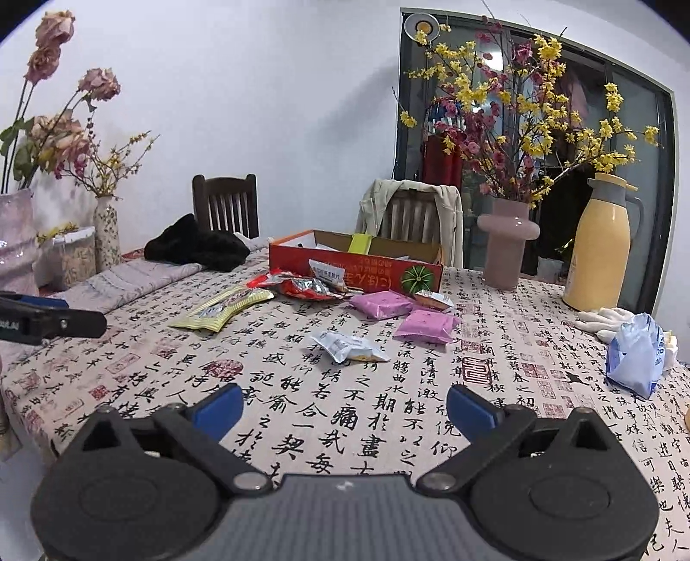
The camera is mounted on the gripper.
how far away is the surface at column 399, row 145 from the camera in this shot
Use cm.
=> 186.3 centimeters.
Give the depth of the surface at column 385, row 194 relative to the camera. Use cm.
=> 144.3 centimeters.
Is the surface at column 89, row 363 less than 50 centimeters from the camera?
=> Yes.
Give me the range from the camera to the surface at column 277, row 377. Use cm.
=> 31.1 centimeters.
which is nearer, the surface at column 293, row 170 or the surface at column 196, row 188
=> The surface at column 196, row 188.
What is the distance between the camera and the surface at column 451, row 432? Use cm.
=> 24.9 centimeters.
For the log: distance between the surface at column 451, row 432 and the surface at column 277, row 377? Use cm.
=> 17.3 centimeters.
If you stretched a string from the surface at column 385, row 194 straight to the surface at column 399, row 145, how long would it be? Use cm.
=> 68.5 centimeters.
